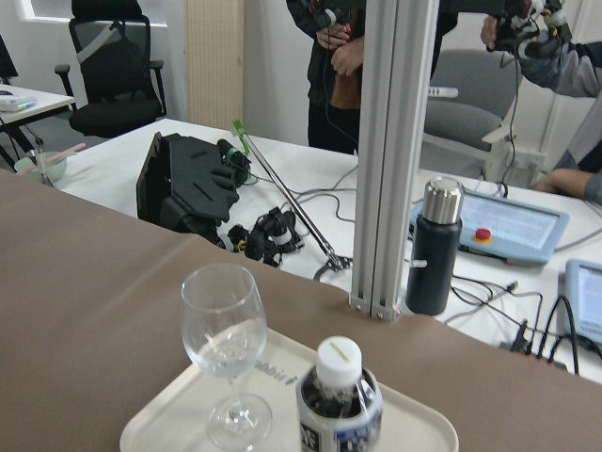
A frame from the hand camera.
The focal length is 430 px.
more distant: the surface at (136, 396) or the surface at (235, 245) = surface at (235, 245)
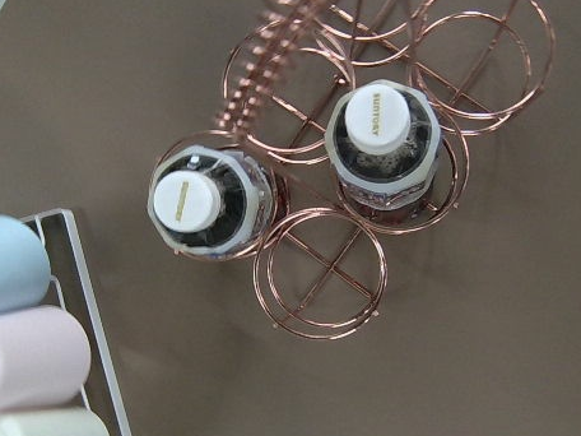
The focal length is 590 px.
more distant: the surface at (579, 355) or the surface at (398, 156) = surface at (579, 355)
